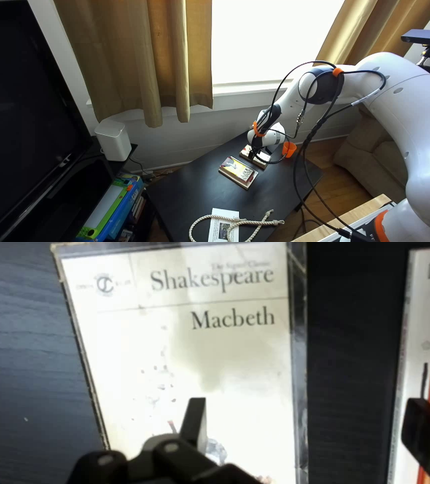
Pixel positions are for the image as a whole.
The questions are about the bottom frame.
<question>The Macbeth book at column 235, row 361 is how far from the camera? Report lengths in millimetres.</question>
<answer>188</answer>
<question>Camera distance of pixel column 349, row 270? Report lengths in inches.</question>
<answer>6.9</answer>
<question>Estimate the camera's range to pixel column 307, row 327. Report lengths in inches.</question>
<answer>7.2</answer>
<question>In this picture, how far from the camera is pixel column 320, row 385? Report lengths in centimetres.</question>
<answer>19.5</answer>
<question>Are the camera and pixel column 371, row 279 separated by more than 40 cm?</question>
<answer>No</answer>
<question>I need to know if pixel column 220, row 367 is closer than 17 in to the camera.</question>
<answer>Yes</answer>
